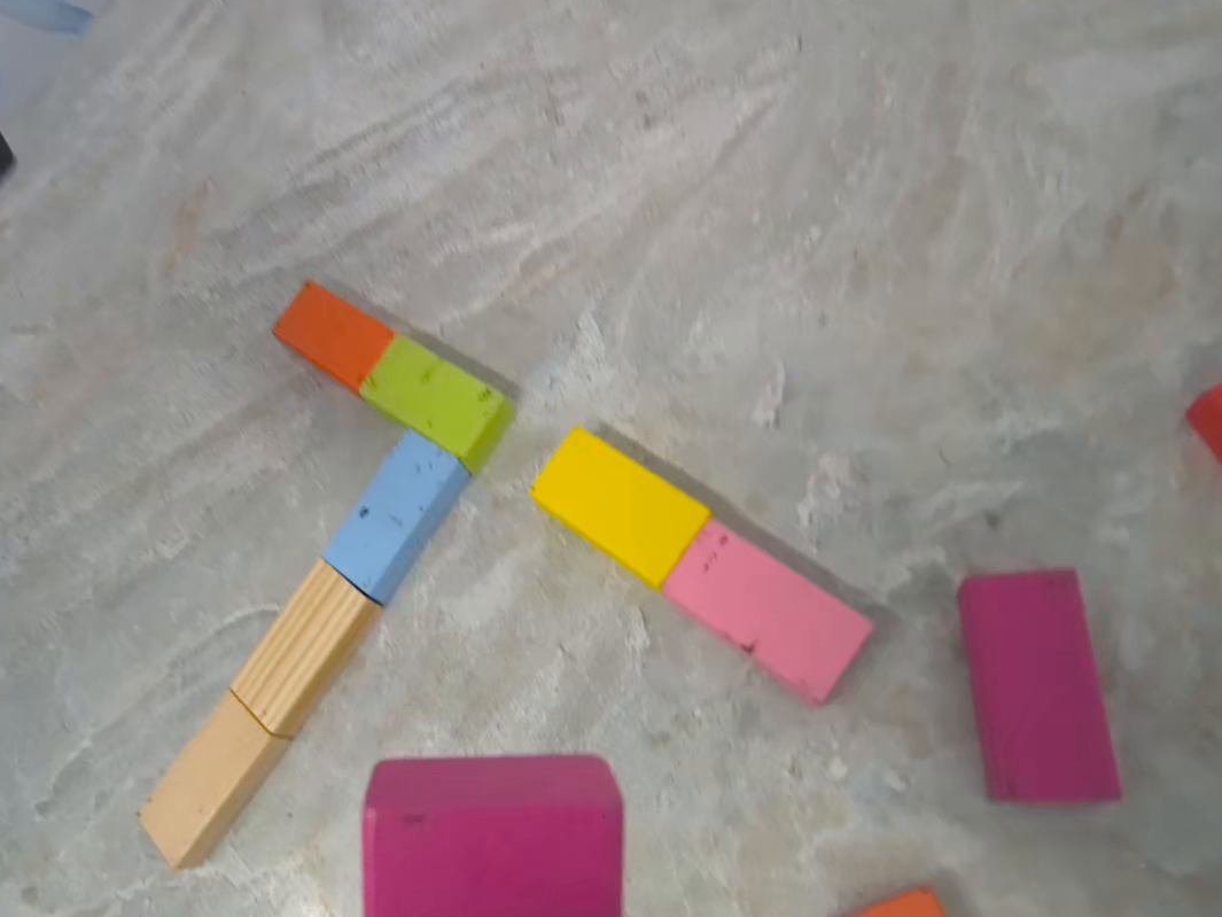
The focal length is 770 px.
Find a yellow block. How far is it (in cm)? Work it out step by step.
Position in the image: (632, 515)
Edges: (551, 457), (684, 551)
Span in the image = √((684 - 551)² + (551 - 457)²) = 163 px
Physical span ≈ 6.1 cm
Depth = focal length × physical span / span in the image = 770 × 6.1 / 163 = 28.8 cm
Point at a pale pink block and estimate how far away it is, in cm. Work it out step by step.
Position in the image: (732, 587)
Edges: (683, 555), (847, 666)
Span in the image = √((847 - 683)² + (666 - 555)²) = 198 px
Physical span ≈ 6.0 cm
Depth = focal length × physical span / span in the image = 770 × 6.0 / 198 = 23.3 cm
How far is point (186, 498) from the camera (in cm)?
36.0
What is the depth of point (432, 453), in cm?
30.8
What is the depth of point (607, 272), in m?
0.324
